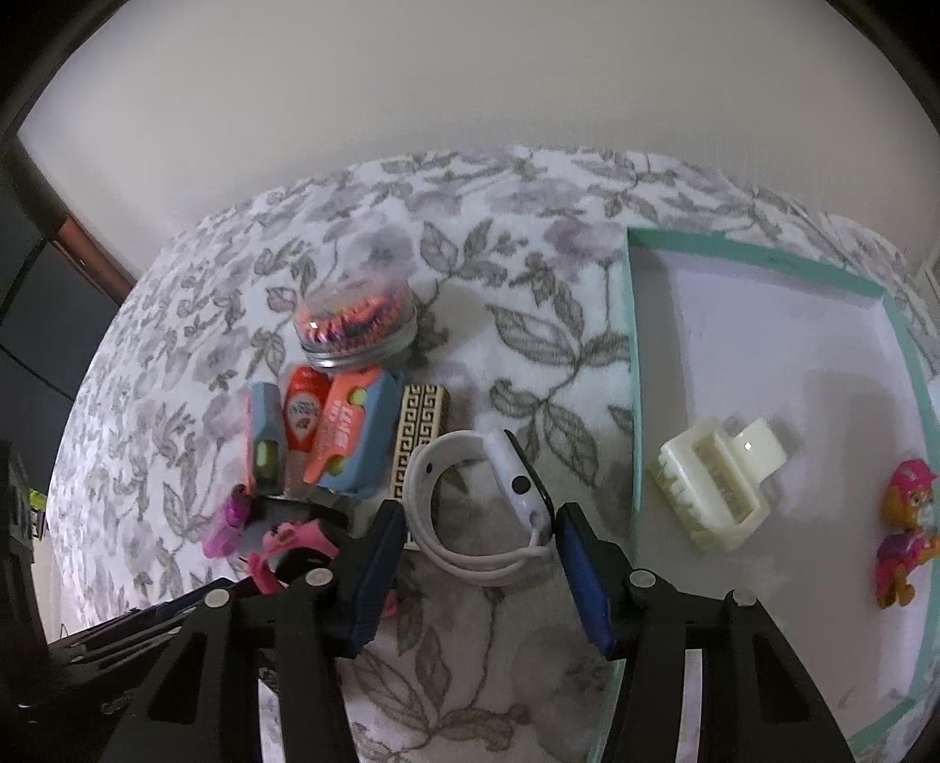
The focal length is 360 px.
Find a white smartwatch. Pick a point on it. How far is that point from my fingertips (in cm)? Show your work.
Where the fingertips would meet: at (479, 513), depth ≈ 12.9 cm
White smartwatch: at (497, 446), depth ≈ 12.1 cm
Forward = object depth - fingertip depth = 12.1 - 12.9 = -0.8 cm
Right of the fingertips ≈ 0.6 cm
Down from the fingertips ≈ -2.6 cm
Distance = √(forward² + right² + down²) = √((-0.8)² + 0.6² + (-2.6)²) = 2.8 cm
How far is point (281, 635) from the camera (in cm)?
5.4
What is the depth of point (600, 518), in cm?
14.6
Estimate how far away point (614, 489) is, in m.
0.149
